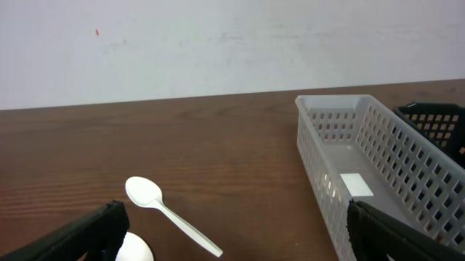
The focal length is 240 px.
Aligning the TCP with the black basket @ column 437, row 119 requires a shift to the right.
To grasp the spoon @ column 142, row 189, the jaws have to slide left.
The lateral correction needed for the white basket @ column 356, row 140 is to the right.
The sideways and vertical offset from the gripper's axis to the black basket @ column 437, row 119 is 32.7cm to the right and 7.7cm down.
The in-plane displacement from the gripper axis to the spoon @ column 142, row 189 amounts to 12.4cm to the left and 14.2cm down.
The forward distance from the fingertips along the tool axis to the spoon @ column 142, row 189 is 18.2cm.
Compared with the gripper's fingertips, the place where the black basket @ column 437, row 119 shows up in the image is higher.
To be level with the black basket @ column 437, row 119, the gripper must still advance 27.6cm.
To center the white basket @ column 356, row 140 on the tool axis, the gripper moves 21.2cm to the right and 12.2cm down.
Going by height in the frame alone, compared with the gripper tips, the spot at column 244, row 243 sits lower.
